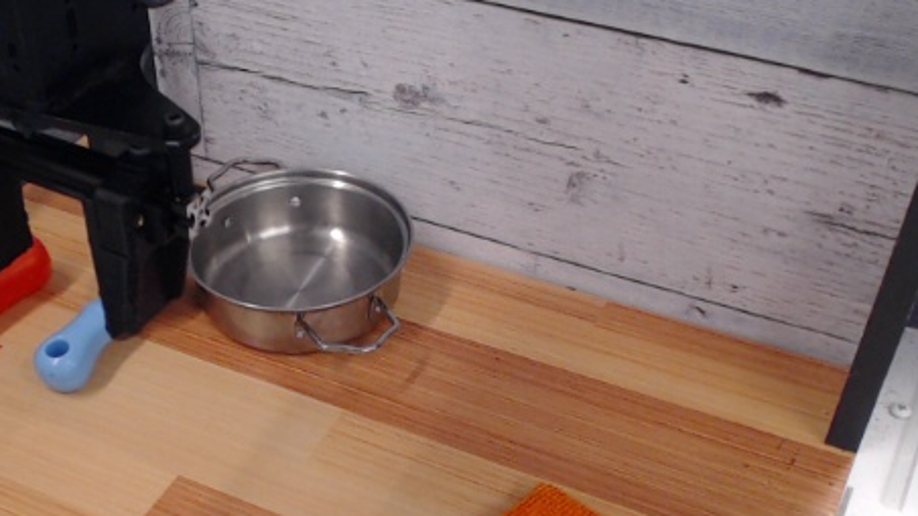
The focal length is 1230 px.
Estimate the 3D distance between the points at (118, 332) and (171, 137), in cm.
6.5
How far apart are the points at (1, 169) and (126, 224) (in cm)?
5.1
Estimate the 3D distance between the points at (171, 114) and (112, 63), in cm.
2.9
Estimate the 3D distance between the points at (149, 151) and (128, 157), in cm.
0.5
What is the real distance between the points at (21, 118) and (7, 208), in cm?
6.2
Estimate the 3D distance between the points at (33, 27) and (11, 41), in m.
0.007
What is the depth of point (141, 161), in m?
0.306
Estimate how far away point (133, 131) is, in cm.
29.6
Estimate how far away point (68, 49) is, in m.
0.300
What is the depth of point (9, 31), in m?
0.288
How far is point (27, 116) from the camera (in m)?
0.303
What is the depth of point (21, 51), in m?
0.291
